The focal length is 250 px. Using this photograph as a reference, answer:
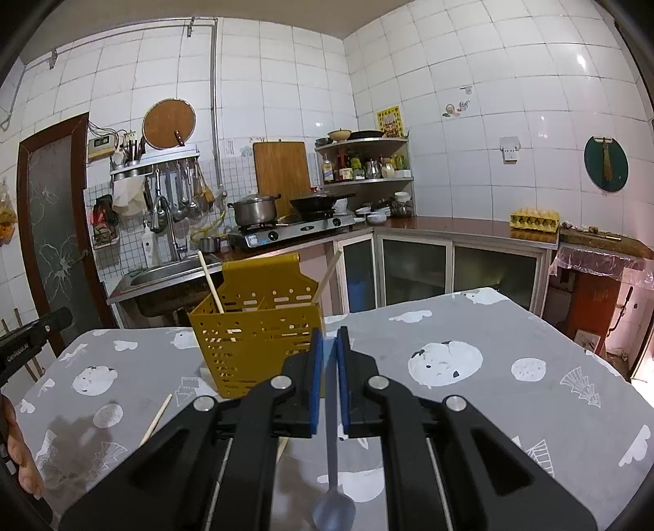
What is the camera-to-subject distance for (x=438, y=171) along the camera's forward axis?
1.643 metres

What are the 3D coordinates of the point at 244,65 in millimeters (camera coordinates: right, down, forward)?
(-637, -1544, 1371)

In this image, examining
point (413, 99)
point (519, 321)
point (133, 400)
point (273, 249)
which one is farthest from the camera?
point (413, 99)

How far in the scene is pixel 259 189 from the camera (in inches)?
64.77

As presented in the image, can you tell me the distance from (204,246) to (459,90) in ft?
6.583

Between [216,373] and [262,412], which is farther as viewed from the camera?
[216,373]

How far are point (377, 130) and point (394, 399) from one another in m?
2.308

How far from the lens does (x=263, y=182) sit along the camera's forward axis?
5.414 feet

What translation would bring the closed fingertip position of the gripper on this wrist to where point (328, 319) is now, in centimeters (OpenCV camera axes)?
(-0.1, 6.1, 33.9)

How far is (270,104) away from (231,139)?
17.20 inches

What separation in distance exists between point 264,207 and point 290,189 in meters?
0.538

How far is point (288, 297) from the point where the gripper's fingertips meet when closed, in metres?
0.204

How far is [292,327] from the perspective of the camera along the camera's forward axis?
0.843 feet

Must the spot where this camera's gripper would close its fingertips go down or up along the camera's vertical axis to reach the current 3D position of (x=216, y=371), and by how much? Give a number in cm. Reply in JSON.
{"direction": "down", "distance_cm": 9.3}

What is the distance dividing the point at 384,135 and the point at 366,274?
1.235 meters

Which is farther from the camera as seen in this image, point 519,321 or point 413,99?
point 413,99

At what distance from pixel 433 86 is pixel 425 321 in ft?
6.110

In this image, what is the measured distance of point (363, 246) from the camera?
155.0 cm

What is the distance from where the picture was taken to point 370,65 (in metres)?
1.728

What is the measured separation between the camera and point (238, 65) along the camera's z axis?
4.416 feet

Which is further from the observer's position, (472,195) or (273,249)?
(472,195)

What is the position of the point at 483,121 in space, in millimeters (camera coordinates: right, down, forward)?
(1039, -980, 1227)

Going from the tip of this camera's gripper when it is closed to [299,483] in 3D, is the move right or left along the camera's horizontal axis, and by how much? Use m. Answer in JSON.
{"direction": "left", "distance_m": 0.027}

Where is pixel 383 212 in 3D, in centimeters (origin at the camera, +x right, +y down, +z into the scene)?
(41.5, -41.7, 183.3)

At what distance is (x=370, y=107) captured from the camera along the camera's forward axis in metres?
1.920

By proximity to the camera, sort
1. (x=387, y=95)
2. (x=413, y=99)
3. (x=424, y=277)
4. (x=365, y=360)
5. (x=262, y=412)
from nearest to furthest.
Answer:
(x=262, y=412)
(x=365, y=360)
(x=424, y=277)
(x=413, y=99)
(x=387, y=95)

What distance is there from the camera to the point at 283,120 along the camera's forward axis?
1.675 meters
